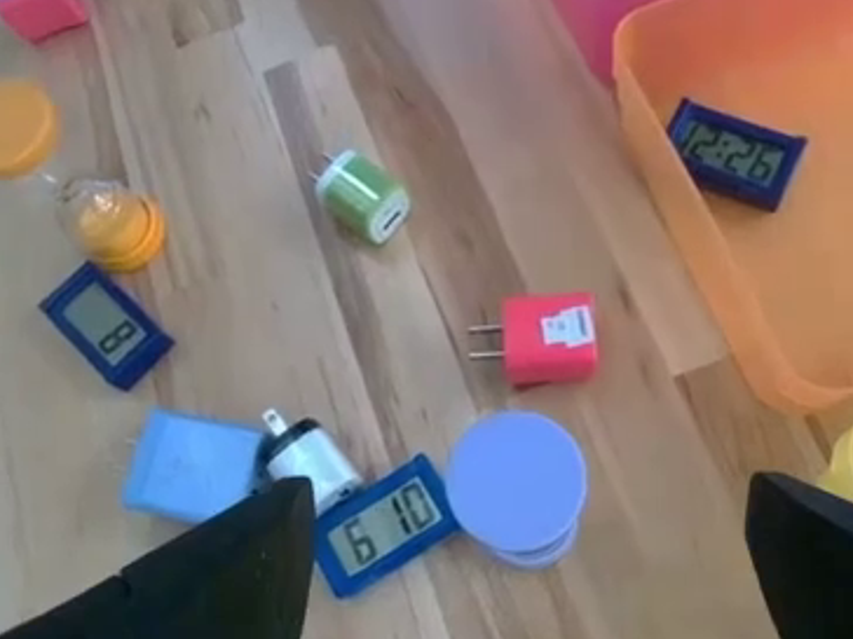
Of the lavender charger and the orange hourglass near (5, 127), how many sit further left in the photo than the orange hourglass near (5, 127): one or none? none
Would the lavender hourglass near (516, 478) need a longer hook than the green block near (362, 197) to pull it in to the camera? no
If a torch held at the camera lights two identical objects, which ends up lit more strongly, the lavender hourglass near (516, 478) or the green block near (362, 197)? the lavender hourglass
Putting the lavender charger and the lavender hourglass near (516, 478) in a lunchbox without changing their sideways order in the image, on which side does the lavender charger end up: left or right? left
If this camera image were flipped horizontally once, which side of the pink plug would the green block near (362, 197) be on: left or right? right
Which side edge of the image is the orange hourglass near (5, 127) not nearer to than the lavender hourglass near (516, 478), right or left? right
